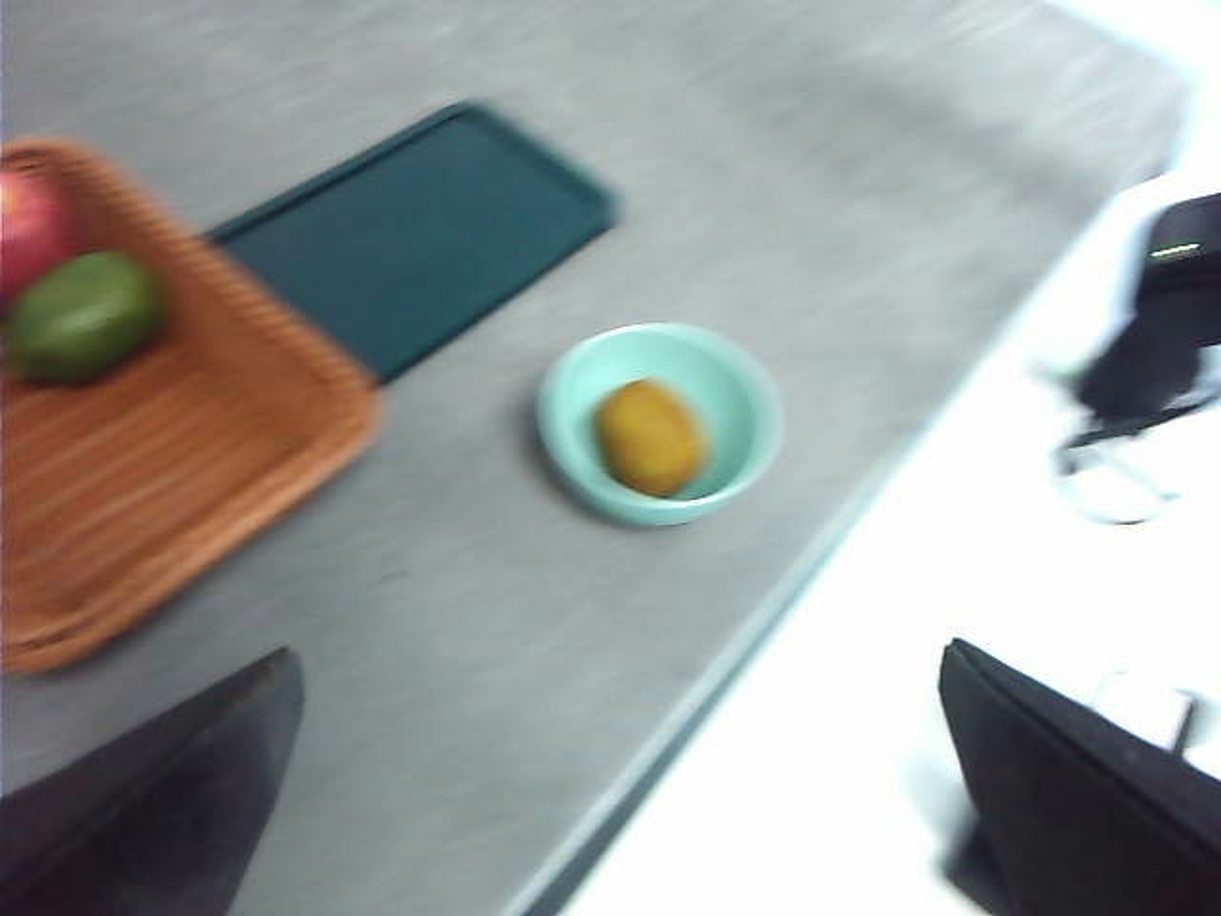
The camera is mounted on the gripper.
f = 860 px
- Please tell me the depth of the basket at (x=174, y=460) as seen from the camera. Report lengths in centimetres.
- 45 centimetres
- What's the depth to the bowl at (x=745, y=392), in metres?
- 0.49 metres
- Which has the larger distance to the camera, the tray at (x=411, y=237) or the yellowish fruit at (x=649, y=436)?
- The tray
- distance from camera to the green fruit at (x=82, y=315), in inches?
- 17 inches
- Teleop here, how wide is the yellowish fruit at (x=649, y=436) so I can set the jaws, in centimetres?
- 5 centimetres
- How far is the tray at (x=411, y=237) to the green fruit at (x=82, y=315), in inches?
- 8 inches
